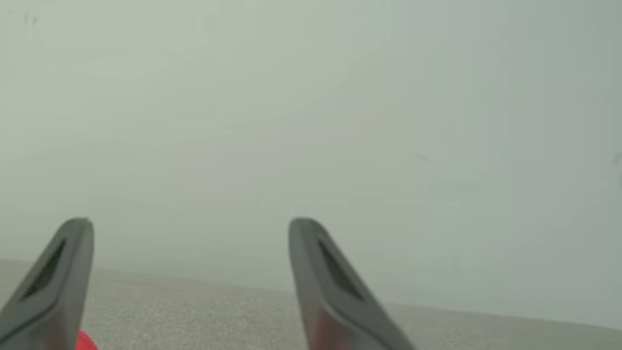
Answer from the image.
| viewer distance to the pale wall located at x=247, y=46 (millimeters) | 586 |
